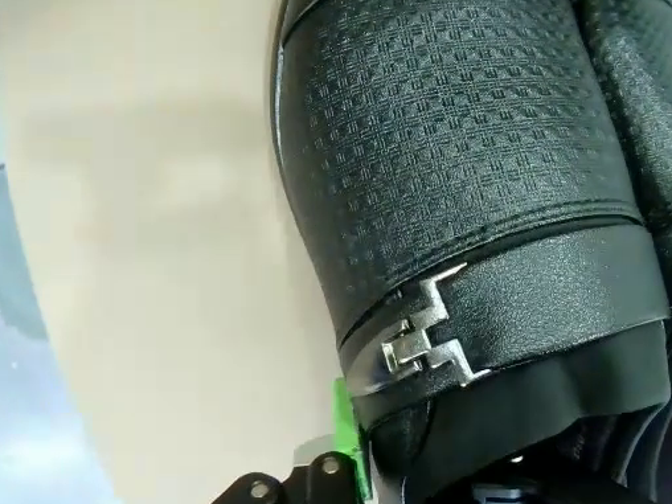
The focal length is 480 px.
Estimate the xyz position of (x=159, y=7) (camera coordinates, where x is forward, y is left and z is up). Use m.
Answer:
(0.127, 0.055, 0.075)

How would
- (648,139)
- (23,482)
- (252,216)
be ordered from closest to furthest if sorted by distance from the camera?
1. (648,139)
2. (252,216)
3. (23,482)

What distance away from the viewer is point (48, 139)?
0.426 feet

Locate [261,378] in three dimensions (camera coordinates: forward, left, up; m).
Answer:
(0.169, 0.028, -0.046)

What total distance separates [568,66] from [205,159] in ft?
0.353

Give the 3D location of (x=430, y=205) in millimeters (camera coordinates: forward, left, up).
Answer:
(98, -20, 10)

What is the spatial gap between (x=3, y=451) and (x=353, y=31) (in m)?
1.455

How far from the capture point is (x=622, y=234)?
0.296ft

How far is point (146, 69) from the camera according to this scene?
0.132 m

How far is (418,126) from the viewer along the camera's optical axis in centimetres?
10.1

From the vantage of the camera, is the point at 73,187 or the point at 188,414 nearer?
the point at 73,187

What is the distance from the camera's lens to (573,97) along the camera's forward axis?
0.100 m

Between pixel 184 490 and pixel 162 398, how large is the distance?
0.154ft

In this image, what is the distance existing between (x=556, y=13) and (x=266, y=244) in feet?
0.370

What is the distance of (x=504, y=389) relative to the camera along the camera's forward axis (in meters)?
0.085

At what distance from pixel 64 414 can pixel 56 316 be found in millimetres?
1152

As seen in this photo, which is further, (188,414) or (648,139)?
(188,414)

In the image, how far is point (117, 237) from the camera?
0.472 feet

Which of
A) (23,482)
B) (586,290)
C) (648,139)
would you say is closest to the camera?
(586,290)

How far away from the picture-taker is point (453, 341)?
90 mm

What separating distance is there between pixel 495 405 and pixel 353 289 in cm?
4.1

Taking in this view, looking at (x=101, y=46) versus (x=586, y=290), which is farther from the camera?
(x=101, y=46)

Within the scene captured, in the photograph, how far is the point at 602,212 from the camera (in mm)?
91
